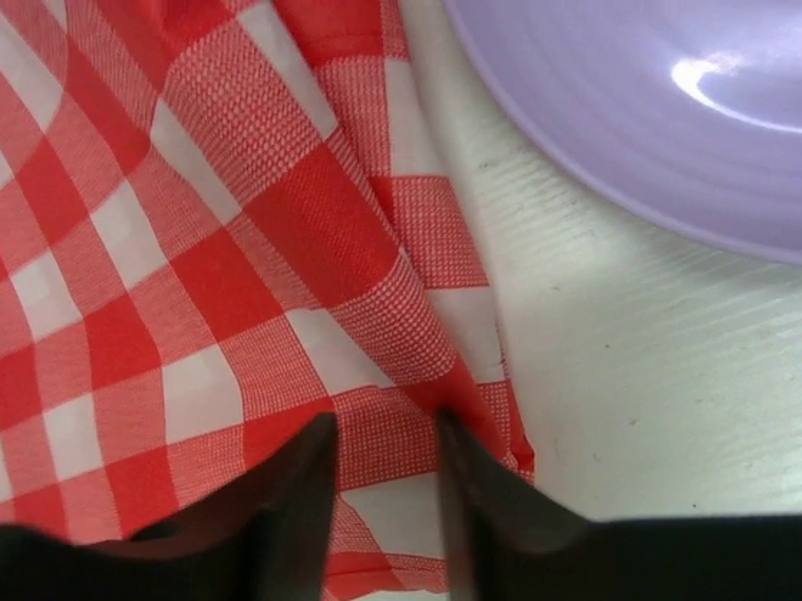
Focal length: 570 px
Which way must you shift to be aligned with the plate seen at (708, 114): left or right? Reply in plain English. -> The plate seen at (708, 114) is positioned to the gripper's right.
How far in the gripper's pointing direction does the cloth seen at (210, 247) lie beyond the fingertips, in meters? Reply in plain English. -> Measured along the approach axis, the fingertips are short of the cloth seen at (210, 247) by 0.049 metres.
how far do I still have to push forward to be even with the plate seen at (708, 114)
I need it in meters. Reply in plain English. -> Looking down the gripper's axis, the fingertips are behind the plate seen at (708, 114) by 0.051 metres.
Check: the cloth seen at (210, 247) lies to the left of the end effector? Reply YES or NO. -> YES
